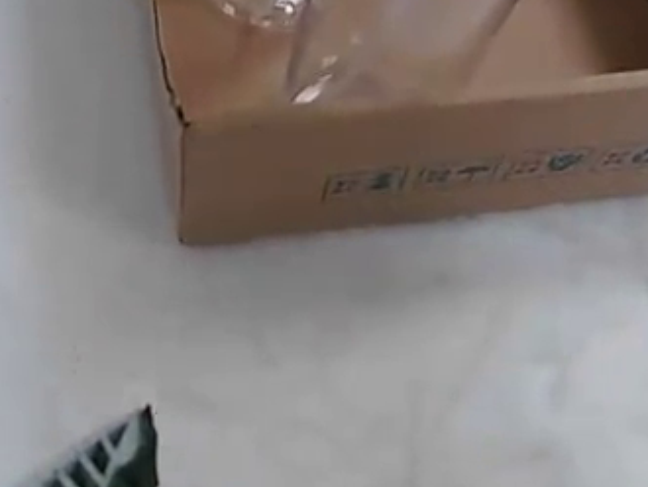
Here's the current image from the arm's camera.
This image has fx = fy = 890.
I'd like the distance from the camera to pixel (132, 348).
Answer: About 0.193 meters.
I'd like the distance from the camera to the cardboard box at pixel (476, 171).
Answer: About 0.202 meters.
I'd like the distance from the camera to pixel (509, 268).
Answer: About 0.218 meters.
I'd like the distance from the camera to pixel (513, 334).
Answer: About 0.213 meters.
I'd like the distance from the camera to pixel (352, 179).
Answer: About 0.192 meters.
